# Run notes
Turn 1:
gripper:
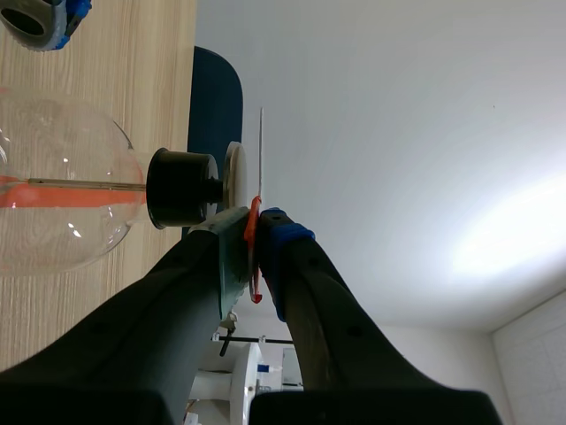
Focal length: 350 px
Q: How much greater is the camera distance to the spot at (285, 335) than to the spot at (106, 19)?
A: about 220.5 cm
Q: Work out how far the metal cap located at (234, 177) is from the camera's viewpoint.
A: about 14.9 cm
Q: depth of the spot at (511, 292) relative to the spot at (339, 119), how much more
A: about 85.0 cm
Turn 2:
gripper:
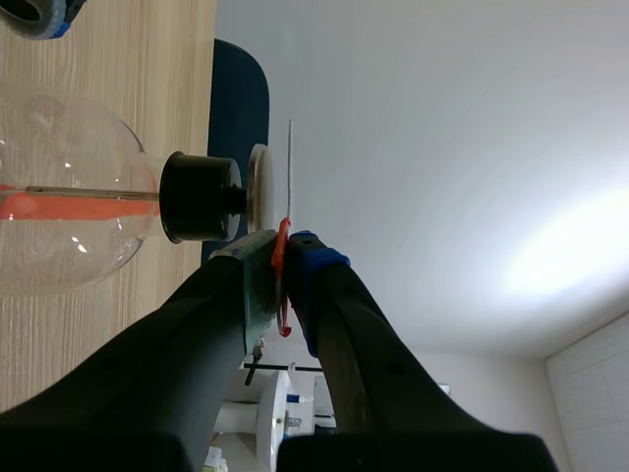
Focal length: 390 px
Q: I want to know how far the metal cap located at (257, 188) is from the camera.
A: about 14.6 cm
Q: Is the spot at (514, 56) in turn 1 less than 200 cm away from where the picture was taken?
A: yes
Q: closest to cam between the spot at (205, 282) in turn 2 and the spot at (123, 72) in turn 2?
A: the spot at (205, 282) in turn 2
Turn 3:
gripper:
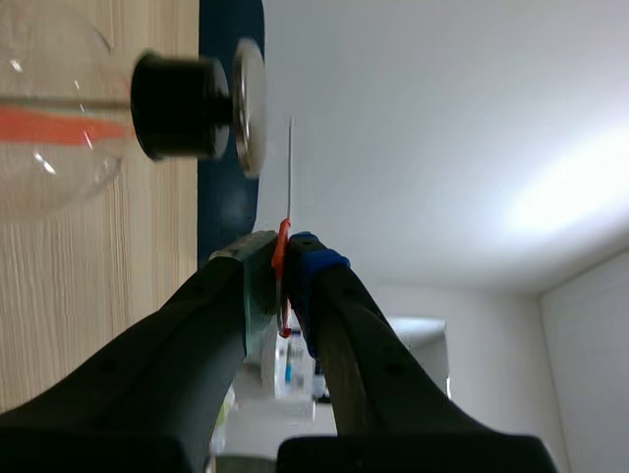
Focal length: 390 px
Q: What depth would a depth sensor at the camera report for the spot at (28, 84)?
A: about 22.5 cm
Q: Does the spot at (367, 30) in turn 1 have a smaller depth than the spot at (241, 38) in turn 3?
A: no
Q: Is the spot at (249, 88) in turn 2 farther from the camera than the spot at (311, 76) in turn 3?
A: no
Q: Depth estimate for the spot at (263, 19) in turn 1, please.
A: about 92.8 cm
